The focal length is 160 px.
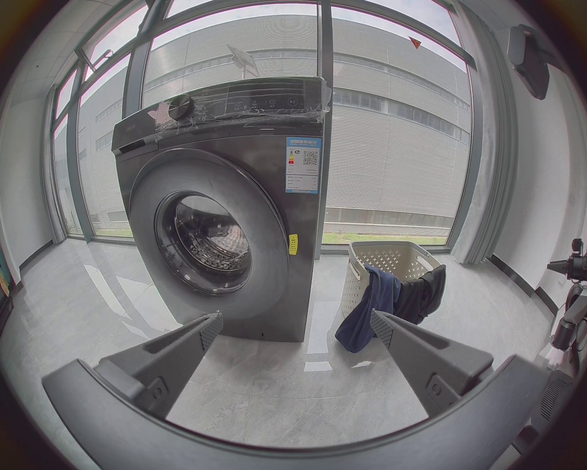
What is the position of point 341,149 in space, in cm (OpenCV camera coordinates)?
(32.9, -57.3, 97.3)

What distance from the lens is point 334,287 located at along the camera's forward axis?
0.896m

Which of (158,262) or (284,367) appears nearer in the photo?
(158,262)

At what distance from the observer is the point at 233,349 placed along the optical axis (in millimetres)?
538

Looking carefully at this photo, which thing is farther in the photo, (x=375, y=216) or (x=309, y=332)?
(x=375, y=216)

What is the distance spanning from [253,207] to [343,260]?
1.010 m

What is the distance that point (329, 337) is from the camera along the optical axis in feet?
1.996

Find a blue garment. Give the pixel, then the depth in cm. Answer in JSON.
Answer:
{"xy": [366, 302], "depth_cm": 45.4}

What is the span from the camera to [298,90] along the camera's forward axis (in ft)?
0.755

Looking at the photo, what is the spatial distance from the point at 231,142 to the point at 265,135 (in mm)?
70

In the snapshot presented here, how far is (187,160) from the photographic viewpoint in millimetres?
255

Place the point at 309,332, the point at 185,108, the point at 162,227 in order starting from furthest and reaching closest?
1. the point at 309,332
2. the point at 162,227
3. the point at 185,108

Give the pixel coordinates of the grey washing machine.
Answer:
(226, 213)

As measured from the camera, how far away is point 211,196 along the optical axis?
0.301 metres

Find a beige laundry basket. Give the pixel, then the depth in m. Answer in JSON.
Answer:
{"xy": [392, 258], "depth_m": 0.714}

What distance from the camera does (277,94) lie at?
0.233 meters

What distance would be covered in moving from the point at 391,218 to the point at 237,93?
52.44 inches

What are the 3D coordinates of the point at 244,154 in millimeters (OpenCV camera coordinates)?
(-96, -158, 287)

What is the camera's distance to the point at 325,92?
239mm

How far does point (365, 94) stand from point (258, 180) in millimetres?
1105

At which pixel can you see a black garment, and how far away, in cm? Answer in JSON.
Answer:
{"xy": [425, 293], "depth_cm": 46.3}
